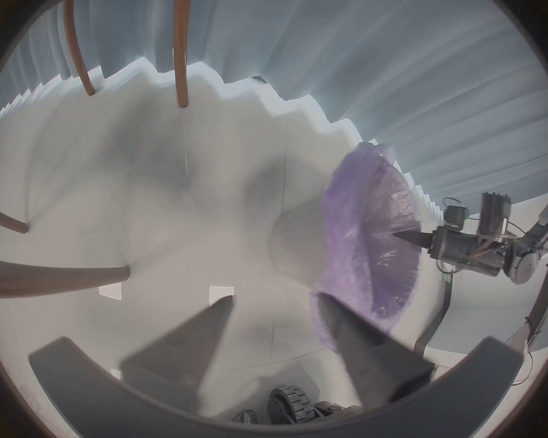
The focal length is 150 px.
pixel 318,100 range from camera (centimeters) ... 45.7
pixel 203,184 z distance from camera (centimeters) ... 31.1
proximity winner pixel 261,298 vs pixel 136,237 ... pixel 136,237
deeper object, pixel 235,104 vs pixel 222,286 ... pixel 235,104
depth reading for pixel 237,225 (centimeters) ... 32.9
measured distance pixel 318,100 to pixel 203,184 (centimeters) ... 49.1
